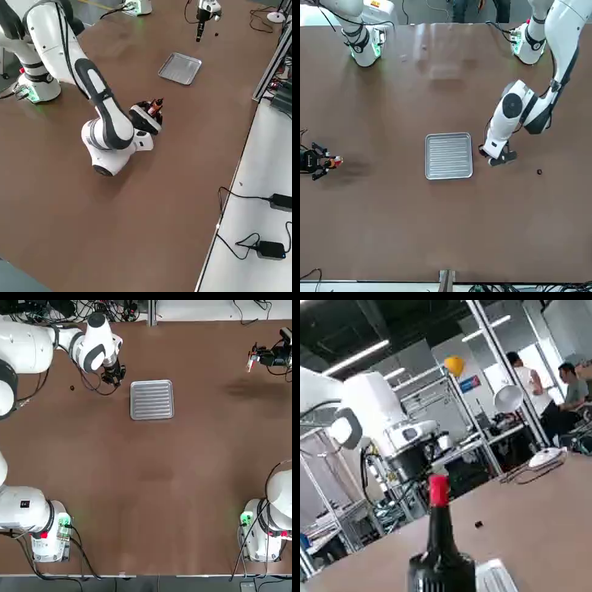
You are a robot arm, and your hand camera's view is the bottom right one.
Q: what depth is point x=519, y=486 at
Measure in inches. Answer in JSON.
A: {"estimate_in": 56.2}
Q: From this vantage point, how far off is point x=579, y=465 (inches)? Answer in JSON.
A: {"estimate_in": 51.1}
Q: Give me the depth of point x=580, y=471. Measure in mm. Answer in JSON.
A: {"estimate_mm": 1210}
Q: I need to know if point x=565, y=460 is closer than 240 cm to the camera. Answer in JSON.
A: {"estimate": true}
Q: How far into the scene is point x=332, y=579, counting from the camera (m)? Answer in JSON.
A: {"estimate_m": 1.500}
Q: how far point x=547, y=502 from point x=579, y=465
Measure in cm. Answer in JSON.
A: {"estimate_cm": 29.9}
